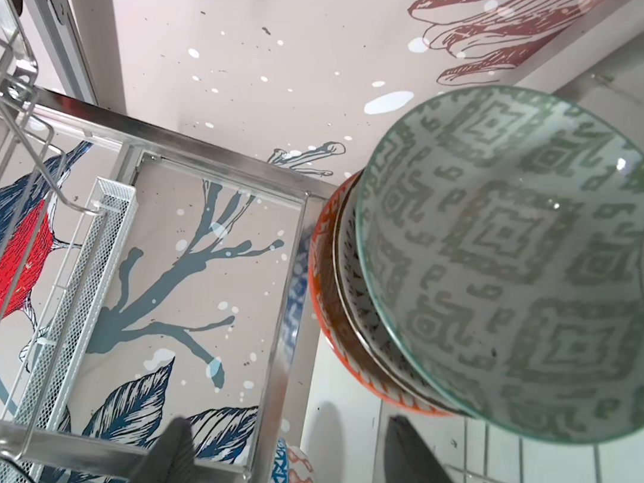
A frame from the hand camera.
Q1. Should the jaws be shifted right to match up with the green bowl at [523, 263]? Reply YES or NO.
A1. YES.

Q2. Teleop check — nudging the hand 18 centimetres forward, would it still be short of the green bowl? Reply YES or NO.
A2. NO.

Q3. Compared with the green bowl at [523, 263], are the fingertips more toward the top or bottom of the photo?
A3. Bottom.

